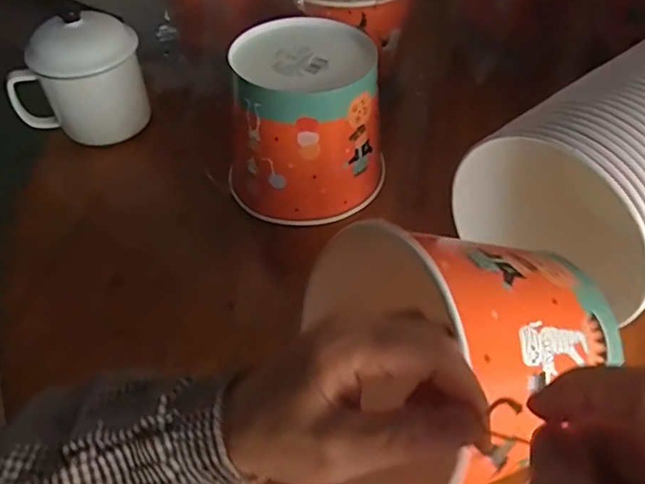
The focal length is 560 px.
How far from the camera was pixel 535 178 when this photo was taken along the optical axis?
450 millimetres

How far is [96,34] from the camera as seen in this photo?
564mm

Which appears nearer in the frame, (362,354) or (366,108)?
(362,354)

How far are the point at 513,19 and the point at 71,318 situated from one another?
567mm

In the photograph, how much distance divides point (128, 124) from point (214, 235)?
241 mm

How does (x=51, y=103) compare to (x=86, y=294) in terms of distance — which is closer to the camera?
(x=86, y=294)

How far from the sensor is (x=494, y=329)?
266 millimetres

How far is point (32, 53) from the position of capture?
0.571 m

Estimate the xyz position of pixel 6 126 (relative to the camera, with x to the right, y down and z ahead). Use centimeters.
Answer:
(-82.0, -30.0, 145.8)

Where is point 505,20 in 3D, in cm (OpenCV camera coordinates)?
(21.5, -26.0, 64.7)

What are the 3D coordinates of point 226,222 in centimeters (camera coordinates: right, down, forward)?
(-9.4, -1.9, 54.6)

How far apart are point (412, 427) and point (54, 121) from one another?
57.0 centimetres

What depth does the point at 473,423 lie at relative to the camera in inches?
8.23

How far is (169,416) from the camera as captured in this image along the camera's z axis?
0.251m

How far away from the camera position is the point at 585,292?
0.320 metres

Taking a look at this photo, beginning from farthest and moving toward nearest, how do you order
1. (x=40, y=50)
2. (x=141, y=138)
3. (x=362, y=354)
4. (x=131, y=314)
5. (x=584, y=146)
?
(x=141, y=138) > (x=40, y=50) > (x=131, y=314) > (x=584, y=146) > (x=362, y=354)

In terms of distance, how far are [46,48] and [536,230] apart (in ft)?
1.655

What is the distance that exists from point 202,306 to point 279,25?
0.879 ft

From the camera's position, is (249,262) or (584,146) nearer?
(584,146)

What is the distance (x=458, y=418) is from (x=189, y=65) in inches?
21.91

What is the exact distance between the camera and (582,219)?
0.453 metres

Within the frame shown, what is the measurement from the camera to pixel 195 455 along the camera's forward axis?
0.242 m

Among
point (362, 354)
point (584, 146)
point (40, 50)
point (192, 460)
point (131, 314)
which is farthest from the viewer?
point (40, 50)
